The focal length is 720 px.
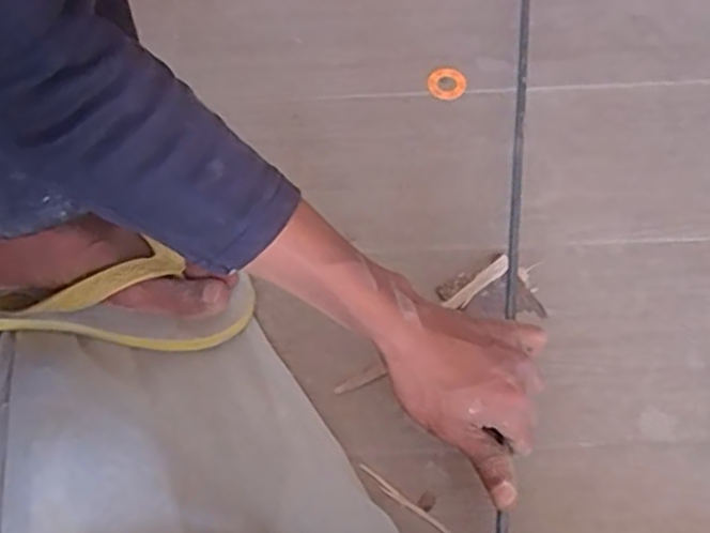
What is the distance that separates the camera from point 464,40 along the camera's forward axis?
0.626 m

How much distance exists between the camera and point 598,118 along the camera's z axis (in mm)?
582

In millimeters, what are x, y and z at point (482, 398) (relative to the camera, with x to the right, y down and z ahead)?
(71, 73, 400)

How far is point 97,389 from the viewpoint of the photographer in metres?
0.475

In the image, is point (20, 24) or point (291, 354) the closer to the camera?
point (20, 24)

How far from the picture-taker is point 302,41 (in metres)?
0.629

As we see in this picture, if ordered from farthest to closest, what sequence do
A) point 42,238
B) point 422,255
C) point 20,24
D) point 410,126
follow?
point 410,126
point 422,255
point 42,238
point 20,24

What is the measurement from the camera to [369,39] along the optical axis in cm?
63.4

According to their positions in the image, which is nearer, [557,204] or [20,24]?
[20,24]

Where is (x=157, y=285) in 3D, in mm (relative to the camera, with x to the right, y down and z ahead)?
(-131, 12, 479)

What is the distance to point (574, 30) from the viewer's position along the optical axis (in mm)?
618

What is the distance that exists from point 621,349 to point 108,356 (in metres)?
0.353

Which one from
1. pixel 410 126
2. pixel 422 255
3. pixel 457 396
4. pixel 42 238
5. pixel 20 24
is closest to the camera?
pixel 20 24

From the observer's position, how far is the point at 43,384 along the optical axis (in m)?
0.475

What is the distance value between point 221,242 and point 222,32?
337 millimetres

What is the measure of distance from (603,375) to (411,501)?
6.17 inches

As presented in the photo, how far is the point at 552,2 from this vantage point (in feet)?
2.076

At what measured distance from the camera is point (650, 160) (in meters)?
0.568

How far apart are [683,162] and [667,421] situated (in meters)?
0.215

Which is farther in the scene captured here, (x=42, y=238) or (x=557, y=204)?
(x=557, y=204)

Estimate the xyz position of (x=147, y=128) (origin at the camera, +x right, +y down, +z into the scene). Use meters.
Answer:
(-0.095, -0.063, 0.330)

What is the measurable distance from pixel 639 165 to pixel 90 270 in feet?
1.360

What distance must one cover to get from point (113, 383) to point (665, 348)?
375mm
